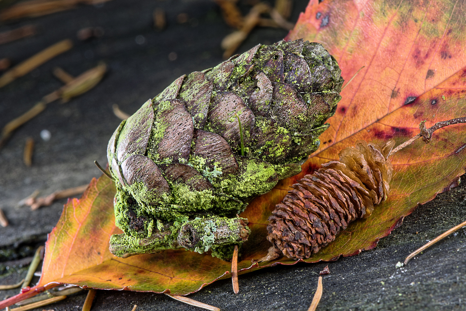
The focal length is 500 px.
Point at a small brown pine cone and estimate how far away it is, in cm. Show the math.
Pixel: (331, 199)
Edge pixels: (274, 246), (393, 145)
Apparent size = sqrt((393 - 274)**2 + (246 - 145)**2) = 156 px
Actual size ~ 1.8 cm
Distance = focal length * actual size / apparent size = 500 * 1.8 / 156 = 5.8 cm
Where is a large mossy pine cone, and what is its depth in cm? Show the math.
Pixel: (206, 146)
Edge pixels: (111, 239), (327, 52)
Apparent size = sqrt((327 - 111)**2 + (239 - 52)**2) = 286 px
Actual size ~ 3.3 cm
Distance = focal length * actual size / apparent size = 500 * 3.3 / 286 = 5.8 cm
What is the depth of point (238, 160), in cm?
5.7
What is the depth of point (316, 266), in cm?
5.9
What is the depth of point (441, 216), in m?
0.06
